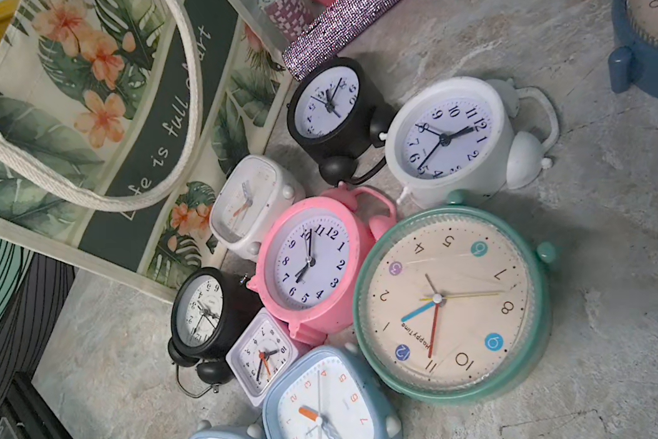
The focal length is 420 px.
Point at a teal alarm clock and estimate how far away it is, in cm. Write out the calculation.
Pixel: (451, 303)
Opposite edges: (368, 256), (540, 356)
Size in pixels = √((540 - 368)² + (356 - 256)²) = 199 px
True size ≈ 12.6 cm
Depth = focal length · true size / size in pixels = 420 · 12.6 / 199 = 26.6 cm
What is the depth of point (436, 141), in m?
0.32
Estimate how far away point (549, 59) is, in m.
0.32
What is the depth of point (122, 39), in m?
0.36
